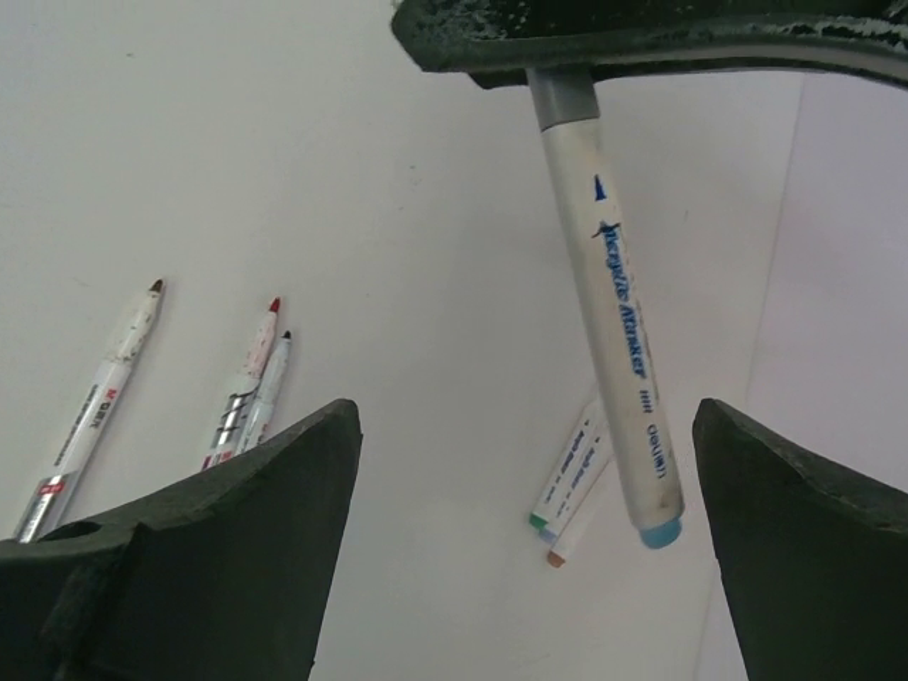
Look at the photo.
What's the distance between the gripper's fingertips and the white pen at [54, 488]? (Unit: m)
~0.188 m
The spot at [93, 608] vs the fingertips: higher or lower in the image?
lower
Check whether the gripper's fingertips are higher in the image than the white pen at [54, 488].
yes
